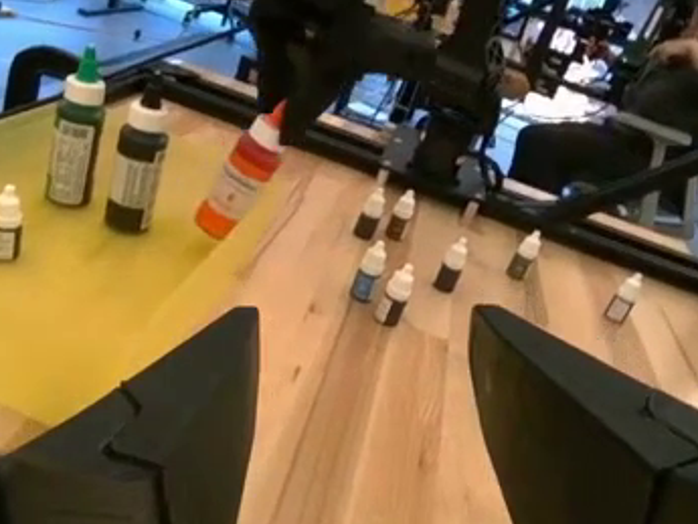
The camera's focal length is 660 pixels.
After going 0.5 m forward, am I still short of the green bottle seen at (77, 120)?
Nope

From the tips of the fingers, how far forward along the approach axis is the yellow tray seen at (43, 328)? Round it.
0.16 m

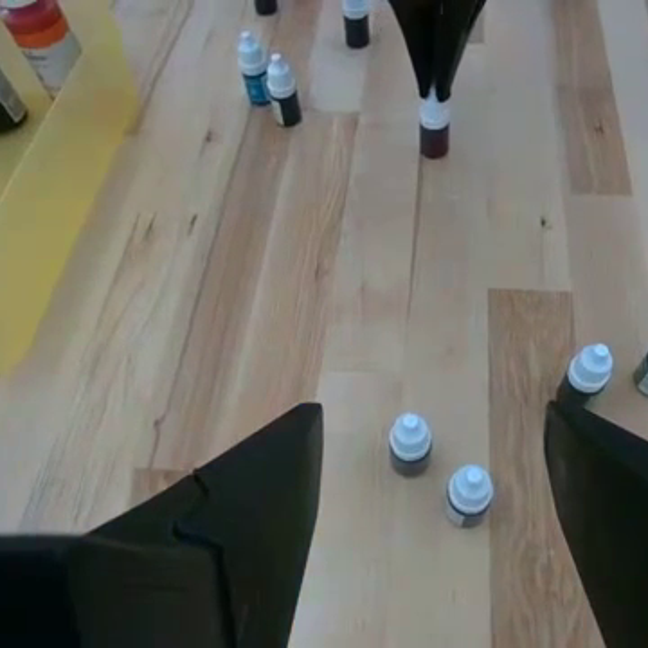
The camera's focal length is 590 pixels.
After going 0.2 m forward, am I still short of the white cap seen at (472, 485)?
Nope

